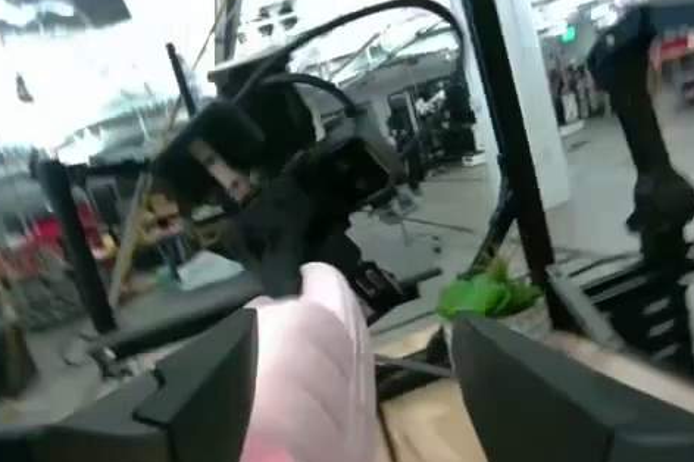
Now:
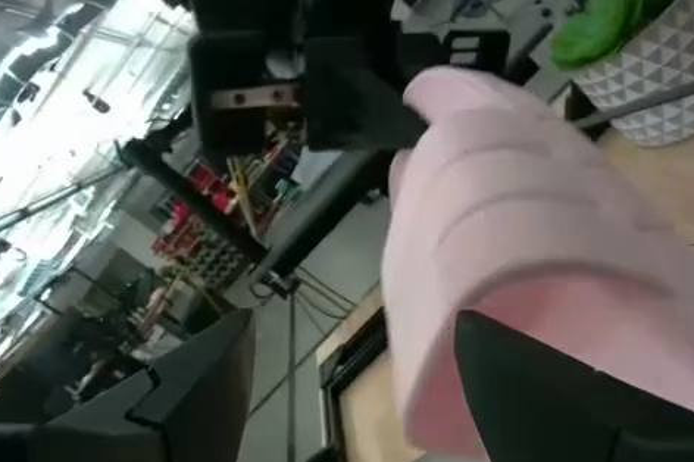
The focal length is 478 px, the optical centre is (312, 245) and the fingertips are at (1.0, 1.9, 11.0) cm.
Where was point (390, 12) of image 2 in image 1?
[350, 214]
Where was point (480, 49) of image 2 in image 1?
[379, 292]
